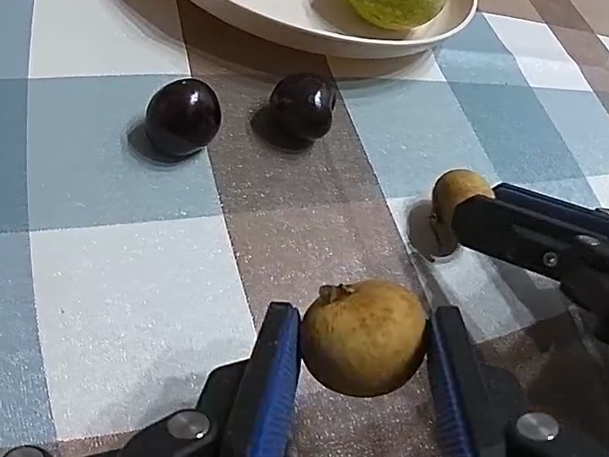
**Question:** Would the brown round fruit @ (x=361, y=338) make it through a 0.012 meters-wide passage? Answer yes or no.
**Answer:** no

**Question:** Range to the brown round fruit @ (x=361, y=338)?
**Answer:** 0.111 meters from the camera.

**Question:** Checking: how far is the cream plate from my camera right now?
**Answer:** Maybe 0.255 meters.

